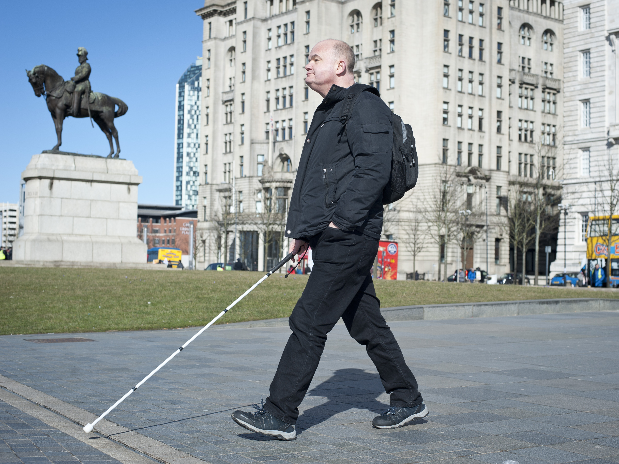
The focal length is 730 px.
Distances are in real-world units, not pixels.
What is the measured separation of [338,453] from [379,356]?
84 cm

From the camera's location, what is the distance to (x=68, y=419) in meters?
4.81

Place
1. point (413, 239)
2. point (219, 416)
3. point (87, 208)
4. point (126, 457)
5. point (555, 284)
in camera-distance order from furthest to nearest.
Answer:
point (413, 239) → point (555, 284) → point (87, 208) → point (219, 416) → point (126, 457)

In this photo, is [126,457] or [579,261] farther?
[579,261]

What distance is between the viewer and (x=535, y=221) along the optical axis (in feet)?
194

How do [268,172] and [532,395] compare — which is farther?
[268,172]

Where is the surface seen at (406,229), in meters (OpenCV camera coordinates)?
(8.90, -0.19, 66.88)

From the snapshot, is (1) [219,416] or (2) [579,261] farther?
(2) [579,261]

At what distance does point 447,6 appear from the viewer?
68387 millimetres

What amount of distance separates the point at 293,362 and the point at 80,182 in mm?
24290

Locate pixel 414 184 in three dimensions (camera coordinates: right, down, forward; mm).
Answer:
(665, -300, 4590)

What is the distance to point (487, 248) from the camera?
6952 centimetres

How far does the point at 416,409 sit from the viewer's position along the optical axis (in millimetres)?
4704

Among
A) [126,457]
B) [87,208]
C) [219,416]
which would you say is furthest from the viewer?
[87,208]

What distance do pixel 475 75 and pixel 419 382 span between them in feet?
222

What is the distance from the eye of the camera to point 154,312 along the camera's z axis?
13177 mm

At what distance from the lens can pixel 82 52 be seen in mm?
26711

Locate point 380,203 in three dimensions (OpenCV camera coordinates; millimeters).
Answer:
(426, -171, 4375)

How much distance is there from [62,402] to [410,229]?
61.4m

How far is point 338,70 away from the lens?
4.62 meters

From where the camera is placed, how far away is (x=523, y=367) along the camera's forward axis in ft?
24.4

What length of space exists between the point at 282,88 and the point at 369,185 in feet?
252

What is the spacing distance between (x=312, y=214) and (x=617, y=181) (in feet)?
156
